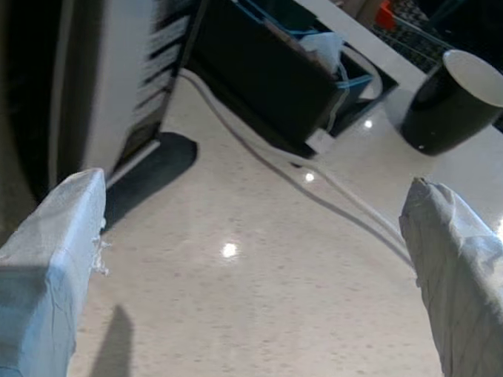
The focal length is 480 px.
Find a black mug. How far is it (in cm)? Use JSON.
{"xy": [455, 101], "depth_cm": 52.7}
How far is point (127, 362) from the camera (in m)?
0.317
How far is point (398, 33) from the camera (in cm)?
120.6
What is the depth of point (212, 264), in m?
0.386
